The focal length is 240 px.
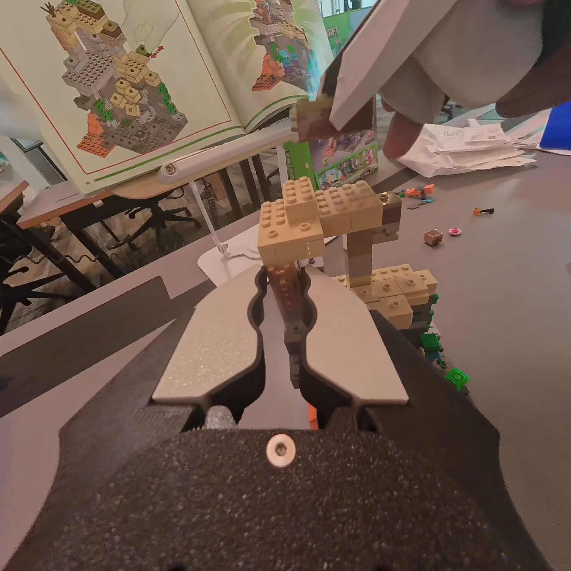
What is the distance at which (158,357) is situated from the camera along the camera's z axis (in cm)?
7.3

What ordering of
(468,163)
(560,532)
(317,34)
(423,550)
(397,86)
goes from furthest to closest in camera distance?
(468,163), (317,34), (560,532), (397,86), (423,550)

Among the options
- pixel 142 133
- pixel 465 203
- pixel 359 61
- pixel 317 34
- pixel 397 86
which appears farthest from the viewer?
pixel 465 203

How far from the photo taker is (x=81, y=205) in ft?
3.999

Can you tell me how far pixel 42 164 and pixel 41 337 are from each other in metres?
4.333

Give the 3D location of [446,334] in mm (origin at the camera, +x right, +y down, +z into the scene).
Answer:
(160, 49, 238)

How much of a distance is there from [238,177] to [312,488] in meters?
3.379

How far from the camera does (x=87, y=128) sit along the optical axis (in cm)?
23.9

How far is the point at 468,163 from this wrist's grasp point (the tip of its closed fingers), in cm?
53.7

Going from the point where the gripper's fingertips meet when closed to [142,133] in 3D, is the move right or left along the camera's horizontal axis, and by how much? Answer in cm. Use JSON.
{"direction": "left", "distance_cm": 15.0}

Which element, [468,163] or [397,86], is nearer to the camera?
[397,86]

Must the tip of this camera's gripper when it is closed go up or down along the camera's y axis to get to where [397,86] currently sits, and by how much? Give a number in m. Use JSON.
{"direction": "up", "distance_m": 0.085}

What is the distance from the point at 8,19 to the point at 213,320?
349 millimetres

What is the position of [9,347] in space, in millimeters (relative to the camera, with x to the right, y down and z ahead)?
(-434, 98, 377)

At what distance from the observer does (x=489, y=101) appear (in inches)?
3.62

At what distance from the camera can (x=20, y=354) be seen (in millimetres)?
360

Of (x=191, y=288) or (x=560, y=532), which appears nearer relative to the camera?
(x=560, y=532)

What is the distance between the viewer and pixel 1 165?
283.5 cm

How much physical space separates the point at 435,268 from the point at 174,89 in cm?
36.6

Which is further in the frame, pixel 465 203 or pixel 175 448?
pixel 465 203

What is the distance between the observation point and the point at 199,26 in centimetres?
26.4

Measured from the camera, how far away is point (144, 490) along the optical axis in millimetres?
43

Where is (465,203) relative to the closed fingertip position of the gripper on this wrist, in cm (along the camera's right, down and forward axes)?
(29.6, -12.5, 24.9)

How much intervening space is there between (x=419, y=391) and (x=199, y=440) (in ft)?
0.186

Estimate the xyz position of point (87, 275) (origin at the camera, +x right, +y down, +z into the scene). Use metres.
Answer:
(-1.659, -0.081, 2.008)

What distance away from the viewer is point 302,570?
3.6 centimetres

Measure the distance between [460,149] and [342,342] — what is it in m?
0.574
